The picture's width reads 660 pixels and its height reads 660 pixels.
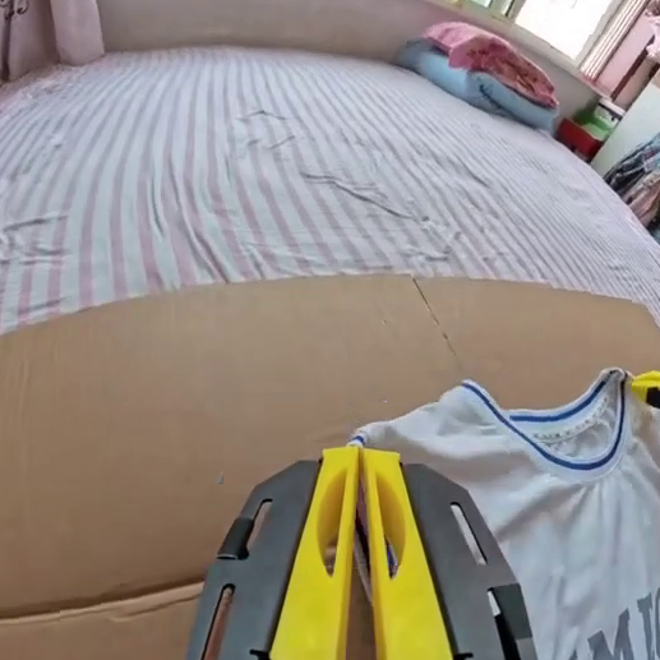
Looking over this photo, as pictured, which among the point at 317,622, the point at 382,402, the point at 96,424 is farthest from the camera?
the point at 382,402

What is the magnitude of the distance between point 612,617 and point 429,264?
0.428 metres

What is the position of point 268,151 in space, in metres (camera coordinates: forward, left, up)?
(0.562, 0.097, 0.292)

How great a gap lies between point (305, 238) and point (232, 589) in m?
0.395

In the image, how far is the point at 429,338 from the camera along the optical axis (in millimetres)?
326

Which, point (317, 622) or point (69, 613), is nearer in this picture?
point (317, 622)

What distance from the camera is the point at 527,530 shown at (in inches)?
8.66

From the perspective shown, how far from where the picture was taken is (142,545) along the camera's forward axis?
17.2 cm

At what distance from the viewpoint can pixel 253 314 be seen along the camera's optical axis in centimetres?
30.0

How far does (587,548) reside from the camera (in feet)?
0.708

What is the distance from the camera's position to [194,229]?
1.295ft

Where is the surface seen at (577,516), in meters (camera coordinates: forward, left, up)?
(0.235, -0.218, -0.145)

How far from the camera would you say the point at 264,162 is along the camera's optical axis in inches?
20.91

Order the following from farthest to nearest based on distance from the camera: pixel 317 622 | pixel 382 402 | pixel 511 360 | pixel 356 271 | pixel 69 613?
1. pixel 356 271
2. pixel 511 360
3. pixel 382 402
4. pixel 69 613
5. pixel 317 622

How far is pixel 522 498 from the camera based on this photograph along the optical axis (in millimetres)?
237

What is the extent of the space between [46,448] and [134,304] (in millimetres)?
136

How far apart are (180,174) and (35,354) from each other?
0.324 meters

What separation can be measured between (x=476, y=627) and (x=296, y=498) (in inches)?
2.28

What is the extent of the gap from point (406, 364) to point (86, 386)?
0.834 feet

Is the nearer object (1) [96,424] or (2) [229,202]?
(1) [96,424]

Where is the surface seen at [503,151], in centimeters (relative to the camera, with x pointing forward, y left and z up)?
(91.3, -45.8, 53.1)

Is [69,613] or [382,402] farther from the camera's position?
[382,402]

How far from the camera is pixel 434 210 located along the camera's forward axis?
555mm
